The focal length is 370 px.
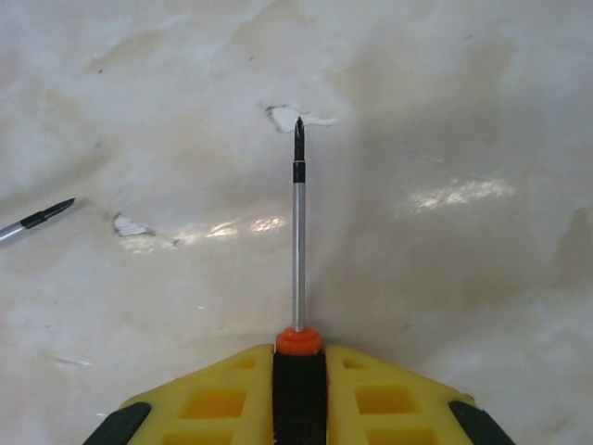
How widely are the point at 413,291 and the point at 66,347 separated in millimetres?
95

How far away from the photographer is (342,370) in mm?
76

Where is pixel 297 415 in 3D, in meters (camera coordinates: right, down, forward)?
(0.000, 0.043, 0.083)

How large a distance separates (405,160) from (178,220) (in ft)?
0.196

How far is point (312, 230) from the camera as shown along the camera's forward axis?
0.092m

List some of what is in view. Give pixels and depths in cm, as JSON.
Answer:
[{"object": "screwdriver", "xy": [297, 371], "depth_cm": 8.3}, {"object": "steel shaft", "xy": [297, 232], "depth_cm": 9.0}]

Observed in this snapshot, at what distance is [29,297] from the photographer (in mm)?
100

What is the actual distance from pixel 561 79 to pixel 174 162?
3.81 inches

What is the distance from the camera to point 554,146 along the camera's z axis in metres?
0.086

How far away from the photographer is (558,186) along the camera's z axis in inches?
3.40

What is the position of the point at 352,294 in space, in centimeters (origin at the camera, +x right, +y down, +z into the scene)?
(1.4, 1.7, 9.2)

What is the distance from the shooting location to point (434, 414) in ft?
0.198

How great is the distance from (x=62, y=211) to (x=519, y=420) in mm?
130

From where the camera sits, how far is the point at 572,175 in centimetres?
8.6

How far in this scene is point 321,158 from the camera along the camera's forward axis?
91 mm
